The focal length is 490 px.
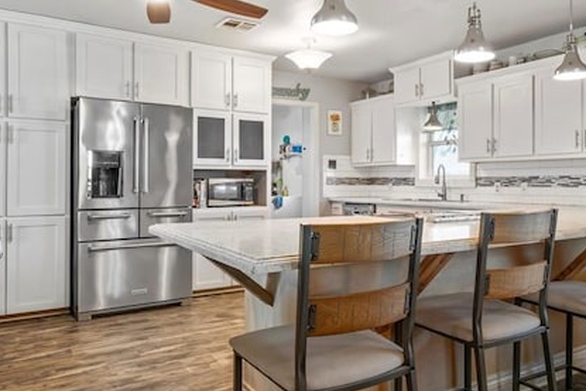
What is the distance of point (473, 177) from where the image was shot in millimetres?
4806

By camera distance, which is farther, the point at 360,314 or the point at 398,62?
the point at 398,62

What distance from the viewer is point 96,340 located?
11.8 ft

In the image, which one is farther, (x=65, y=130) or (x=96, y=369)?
(x=65, y=130)

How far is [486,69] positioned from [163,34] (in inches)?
118

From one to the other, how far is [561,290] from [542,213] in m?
0.68

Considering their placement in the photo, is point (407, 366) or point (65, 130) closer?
point (407, 366)

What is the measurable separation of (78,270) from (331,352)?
10.4 feet

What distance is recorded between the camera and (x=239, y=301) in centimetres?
465

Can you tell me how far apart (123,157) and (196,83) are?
3.41ft

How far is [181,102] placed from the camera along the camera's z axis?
4.69 meters

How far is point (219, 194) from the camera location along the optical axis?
5.02 metres

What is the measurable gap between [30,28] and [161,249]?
207cm

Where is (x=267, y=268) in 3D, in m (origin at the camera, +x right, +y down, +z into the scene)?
(-0.06, 0.19, 1.32)

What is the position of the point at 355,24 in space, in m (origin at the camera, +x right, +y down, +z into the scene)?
(0.28, -0.76, 2.11)

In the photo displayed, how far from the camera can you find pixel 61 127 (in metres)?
4.19

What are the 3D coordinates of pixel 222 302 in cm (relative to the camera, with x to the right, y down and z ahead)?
(-64, 99, 463)

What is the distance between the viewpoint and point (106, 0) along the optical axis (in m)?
3.64

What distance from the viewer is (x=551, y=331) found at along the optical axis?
261cm

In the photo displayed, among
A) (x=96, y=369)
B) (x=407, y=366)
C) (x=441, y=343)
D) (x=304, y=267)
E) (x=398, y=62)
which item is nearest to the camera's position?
(x=304, y=267)

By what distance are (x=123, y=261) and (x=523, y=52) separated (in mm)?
4048

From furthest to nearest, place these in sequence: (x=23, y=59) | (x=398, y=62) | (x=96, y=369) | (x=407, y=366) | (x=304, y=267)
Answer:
(x=398, y=62) → (x=23, y=59) → (x=96, y=369) → (x=407, y=366) → (x=304, y=267)

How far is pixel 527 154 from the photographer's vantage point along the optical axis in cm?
399
